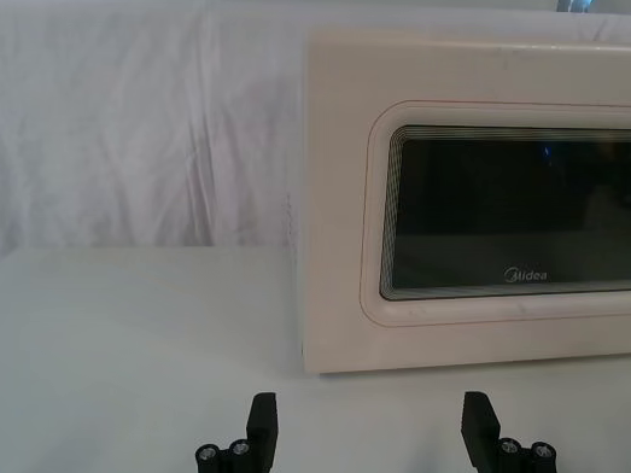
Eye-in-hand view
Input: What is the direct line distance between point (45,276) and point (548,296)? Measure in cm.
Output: ~51.4cm
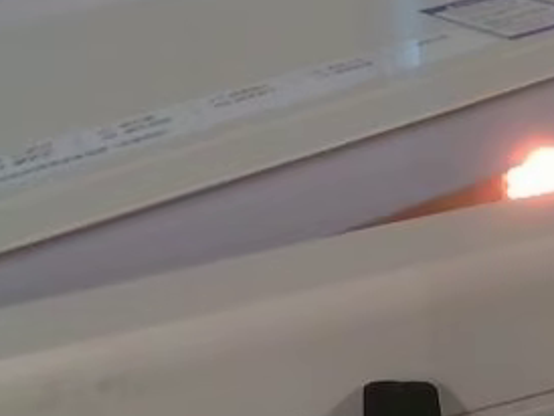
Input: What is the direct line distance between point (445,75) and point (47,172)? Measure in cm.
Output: ~13.1cm
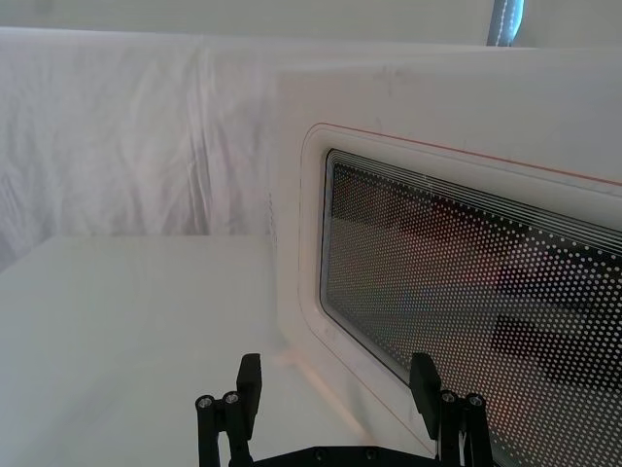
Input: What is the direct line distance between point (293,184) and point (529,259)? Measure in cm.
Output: ~17.9cm
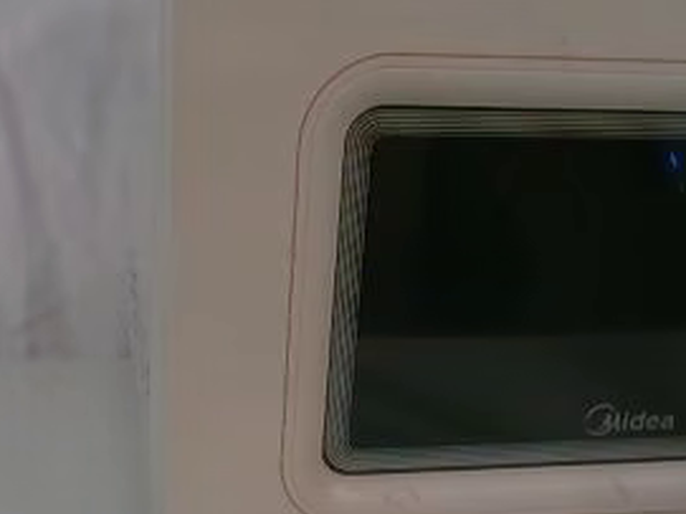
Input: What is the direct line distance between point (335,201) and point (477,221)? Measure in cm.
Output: ~4.9cm
